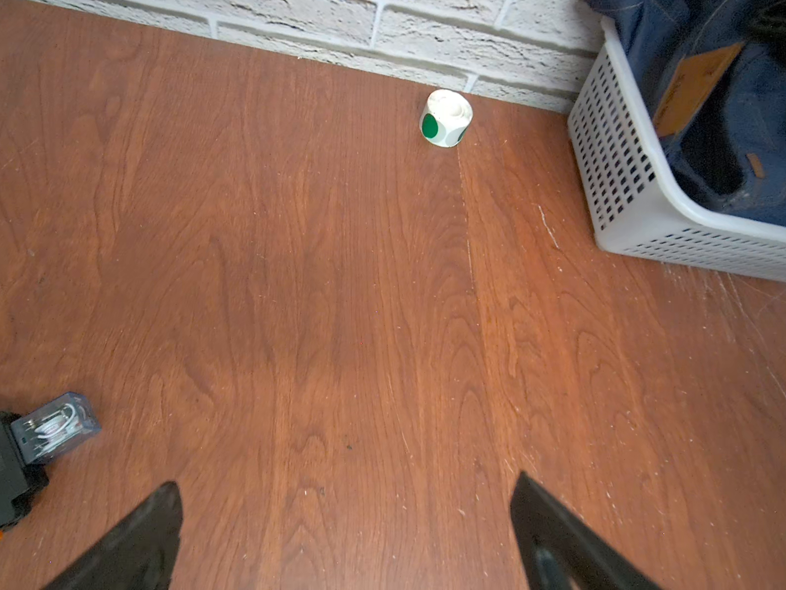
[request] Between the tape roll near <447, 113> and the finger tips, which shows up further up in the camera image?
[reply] The tape roll near <447, 113>.
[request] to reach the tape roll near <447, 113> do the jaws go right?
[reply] Yes.
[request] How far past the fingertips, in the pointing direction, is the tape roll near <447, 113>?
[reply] 0.364 m.
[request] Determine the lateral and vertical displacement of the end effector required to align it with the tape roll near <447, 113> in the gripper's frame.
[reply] 0.118 m right; 0.099 m up.
